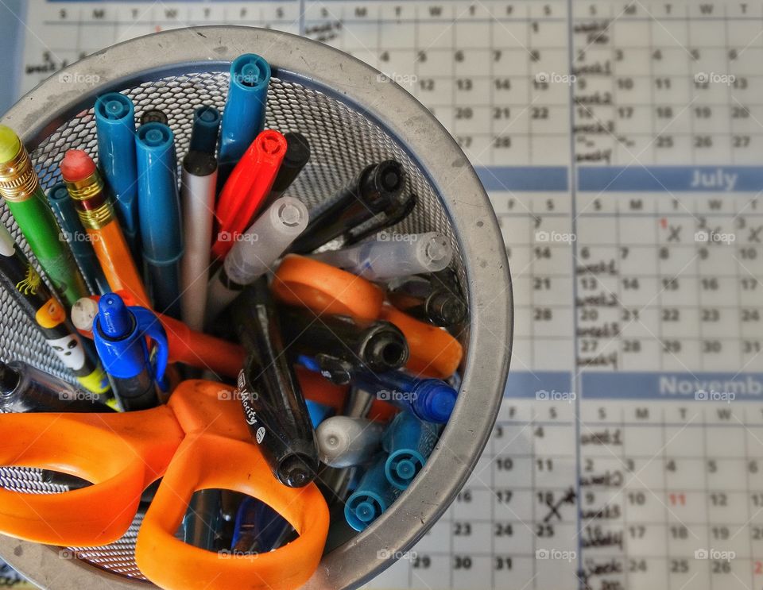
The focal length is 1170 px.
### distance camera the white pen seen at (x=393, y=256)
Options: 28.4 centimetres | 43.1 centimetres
28.4 centimetres

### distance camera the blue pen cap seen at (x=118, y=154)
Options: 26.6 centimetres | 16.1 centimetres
26.6 centimetres

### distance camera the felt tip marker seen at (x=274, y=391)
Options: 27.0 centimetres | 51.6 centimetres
27.0 centimetres

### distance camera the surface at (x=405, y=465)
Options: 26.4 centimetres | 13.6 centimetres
26.4 centimetres

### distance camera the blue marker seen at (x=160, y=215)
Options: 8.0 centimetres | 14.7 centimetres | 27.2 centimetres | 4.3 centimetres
27.2 centimetres

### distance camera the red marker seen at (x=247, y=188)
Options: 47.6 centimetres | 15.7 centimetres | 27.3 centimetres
27.3 centimetres

